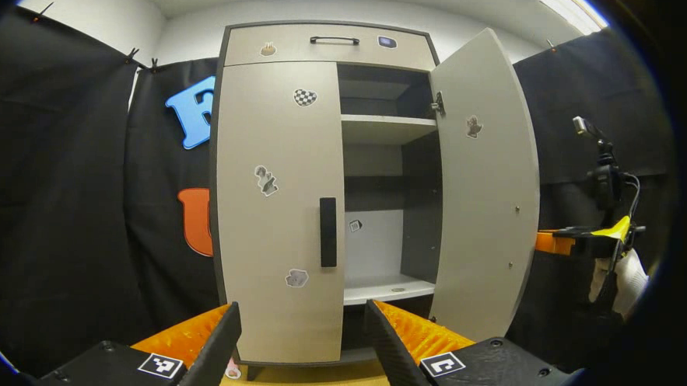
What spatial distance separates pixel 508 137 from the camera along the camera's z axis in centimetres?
31.5

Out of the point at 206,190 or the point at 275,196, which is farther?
the point at 206,190

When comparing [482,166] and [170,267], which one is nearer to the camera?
[482,166]

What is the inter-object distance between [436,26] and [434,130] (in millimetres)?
1477

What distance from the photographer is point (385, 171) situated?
77.3 cm

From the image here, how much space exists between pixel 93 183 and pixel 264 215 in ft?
2.324

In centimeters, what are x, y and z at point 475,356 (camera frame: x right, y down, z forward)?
(5.6, 7.1, 6.7)

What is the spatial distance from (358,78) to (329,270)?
1.703ft

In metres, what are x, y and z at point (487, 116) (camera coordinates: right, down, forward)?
(0.249, -0.146, 0.355)

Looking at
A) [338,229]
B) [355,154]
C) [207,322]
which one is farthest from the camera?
[355,154]

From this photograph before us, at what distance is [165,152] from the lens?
78.0 centimetres

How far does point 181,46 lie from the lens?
3.460ft

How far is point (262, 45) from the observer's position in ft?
1.471

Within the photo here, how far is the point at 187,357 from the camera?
0.068m

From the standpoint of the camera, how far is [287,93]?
457mm

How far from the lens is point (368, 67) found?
0.510 metres

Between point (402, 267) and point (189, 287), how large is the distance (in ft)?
2.639

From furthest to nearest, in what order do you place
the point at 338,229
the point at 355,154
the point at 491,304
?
1. the point at 355,154
2. the point at 338,229
3. the point at 491,304

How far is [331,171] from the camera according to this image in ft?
1.549

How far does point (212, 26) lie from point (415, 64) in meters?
1.466

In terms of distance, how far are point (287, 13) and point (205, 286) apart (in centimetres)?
180.1

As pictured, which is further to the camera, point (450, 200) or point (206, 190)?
point (206, 190)

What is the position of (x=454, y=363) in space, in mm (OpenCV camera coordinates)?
(46, 71, 66)
